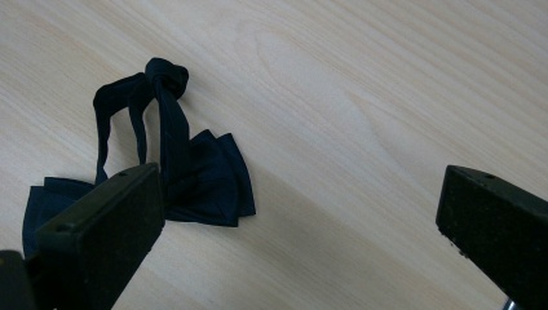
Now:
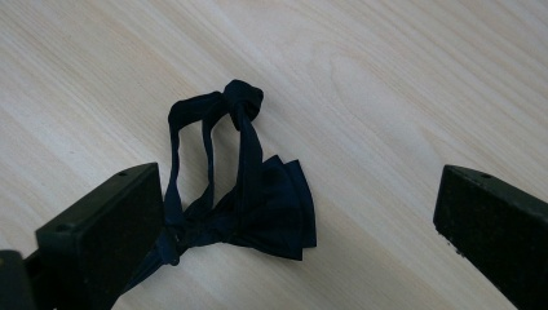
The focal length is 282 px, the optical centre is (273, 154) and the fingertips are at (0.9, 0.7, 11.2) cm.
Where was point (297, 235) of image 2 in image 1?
[233, 204]
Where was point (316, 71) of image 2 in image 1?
[242, 48]
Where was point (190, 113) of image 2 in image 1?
[118, 97]
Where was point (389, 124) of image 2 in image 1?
[317, 92]
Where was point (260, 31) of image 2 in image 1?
[185, 15]
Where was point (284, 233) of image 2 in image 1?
[220, 203]
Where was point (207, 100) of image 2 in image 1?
[132, 82]
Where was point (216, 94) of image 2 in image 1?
[140, 76]
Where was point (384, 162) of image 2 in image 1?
[315, 127]
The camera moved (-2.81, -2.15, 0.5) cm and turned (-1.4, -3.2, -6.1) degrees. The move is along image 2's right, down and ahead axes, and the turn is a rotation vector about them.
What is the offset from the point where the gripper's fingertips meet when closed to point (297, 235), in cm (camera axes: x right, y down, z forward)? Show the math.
In image 1: (233, 204)
Lens distortion: small
Without the rotation = (233, 204) rotated by (1.4, 3.2, 6.1) degrees = (244, 193)
Disparity in x = 244 − 297 = -53 px
Pixels from centre = 244 − 273 = -29 px
Depth = (focal length × move right − pixels from centre × move ahead) / disparity = (282 × (-2.81) − (-29) × 0.5) / (-53) = (-792.42 − (-14.5)) / (-53) = -777.92 / (-53) = 14.7 cm
Right of the camera = (x − centre x) × depth / focal length = (297 − 273) × 14.7 / 282 = 1.3 cm
Down from the camera = (y − centre y) × depth / focal length = (235 − 154) × 14.7 / 282 = 4.2 cm
Offset = (right, down, depth) − fingertips = (1.3, 4.2, 14.7) − (0.9, 0.7, 11.2) = (0.4, 3.5, 3.5) cm
Between the fingers? no
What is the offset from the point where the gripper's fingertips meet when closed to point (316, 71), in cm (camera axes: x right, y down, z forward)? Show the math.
In image 1: (242, 48)
Lens distortion: small
Without the rotation = (242, 48) rotated by (1.4, 3.2, 6.1) degrees = (269, 39)
Disparity in x = 269 − 316 = -47 px
Pixels from centre = 269 − 273 = -4 px
Depth = (focal length × move right − pixels from centre × move ahead) / disparity = (282 × (-2.81) − (-4) × 0.5) / (-47) = (-792.42 − (-2)) / (-47) = -790.42 / (-47) = 16.8 cm
Right of the camera = (x − centre x) × depth / focal length = (316 − 273) × 16.8 / 282 = 2.6 cm
Down from the camera = (y − centre y) × depth / focal length = (71 − 154) × 16.8 / 282 = -4.9 cm
Offset = (right, down, depth) − fingertips = (2.6, -4.9, 16.8) − (0.9, 0.7, 11.2) = (1.7, -5.6, 5.6) cm
Between the fingers? no
